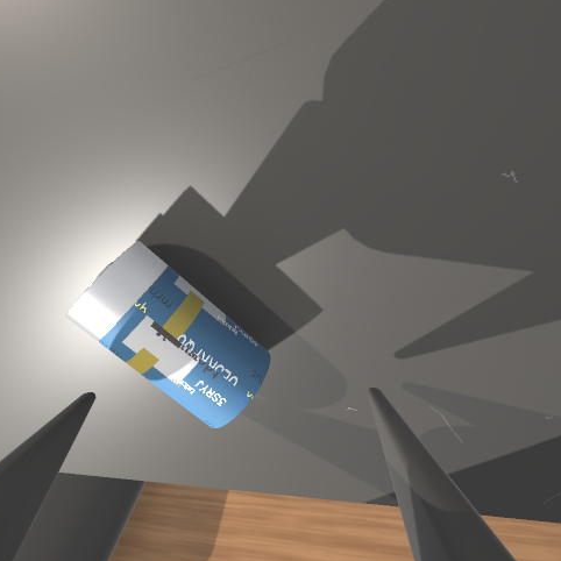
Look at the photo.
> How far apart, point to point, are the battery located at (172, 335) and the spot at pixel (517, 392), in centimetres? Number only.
12.8
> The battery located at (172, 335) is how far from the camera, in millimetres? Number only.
116
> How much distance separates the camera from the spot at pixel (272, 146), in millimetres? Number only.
113
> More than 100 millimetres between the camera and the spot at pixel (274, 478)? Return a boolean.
True
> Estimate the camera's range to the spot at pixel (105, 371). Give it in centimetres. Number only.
16.9
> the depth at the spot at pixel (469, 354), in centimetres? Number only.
14.0
